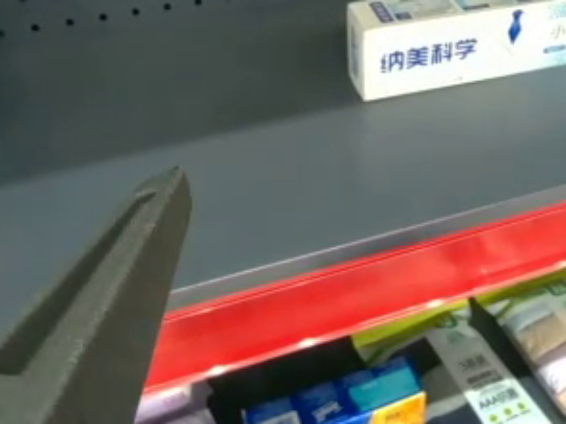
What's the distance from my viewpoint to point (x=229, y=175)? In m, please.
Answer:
0.393
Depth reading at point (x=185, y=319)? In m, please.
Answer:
0.324
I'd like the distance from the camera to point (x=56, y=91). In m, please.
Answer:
0.494
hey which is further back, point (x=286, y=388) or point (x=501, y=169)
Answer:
point (x=286, y=388)
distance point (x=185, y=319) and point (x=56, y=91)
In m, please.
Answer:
0.249
